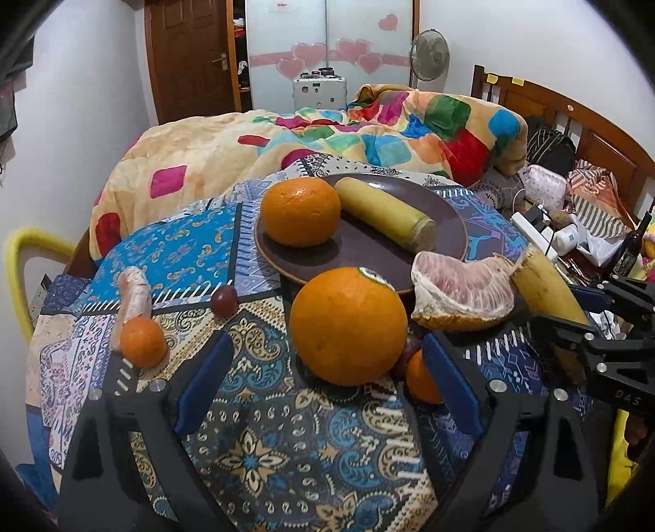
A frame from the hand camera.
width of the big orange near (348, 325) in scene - 6cm.
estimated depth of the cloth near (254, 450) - 10cm.
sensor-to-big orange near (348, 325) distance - 11cm.
